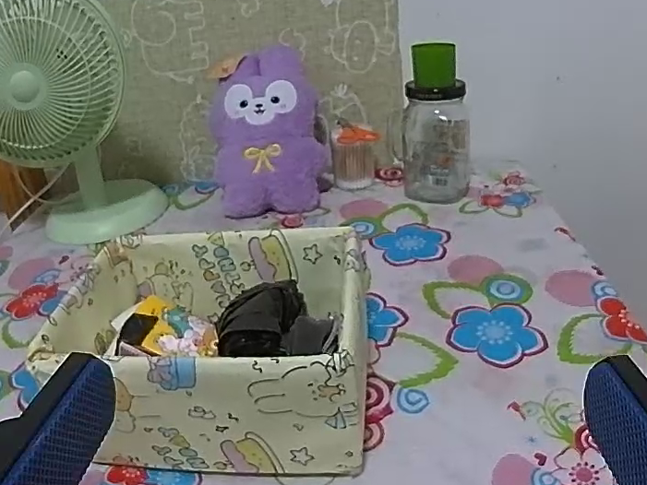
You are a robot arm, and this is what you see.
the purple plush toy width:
122mm
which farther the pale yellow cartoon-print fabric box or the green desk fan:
the green desk fan
